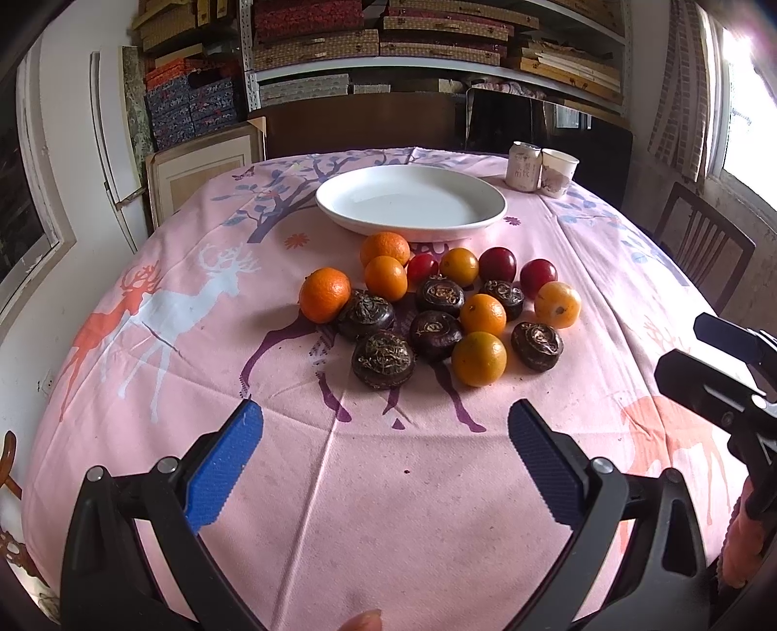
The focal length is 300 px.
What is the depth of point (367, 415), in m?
0.184
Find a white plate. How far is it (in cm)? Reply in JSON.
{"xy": [419, 202], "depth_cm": 40.9}
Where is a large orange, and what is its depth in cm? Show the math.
Location: (325, 292)
Edge pixels: (306, 316), (340, 271)
Span in pixels = √((340 − 306)² + (316 − 271)²) = 56 px
True span ≈ 4.4 cm
Distance = focal length × true span ÷ span in pixels = 300 × 4.4 ÷ 56 = 23.6 cm
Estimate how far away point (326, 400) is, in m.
0.193
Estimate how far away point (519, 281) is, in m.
0.280
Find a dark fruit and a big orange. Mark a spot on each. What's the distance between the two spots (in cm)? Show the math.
Dark fruit: at (384, 360), depth ≈ 19.2 cm
Big orange: at (384, 244), depth ≈ 25.9 cm
Offset in the image plane ≈ 9.3 cm
Depth offset = 25.9 − 19.2 = 6.7 cm
Distance = √(offset in the image plane² + depth offset²) = √(9.3² + 6.7²) = 11.5 cm
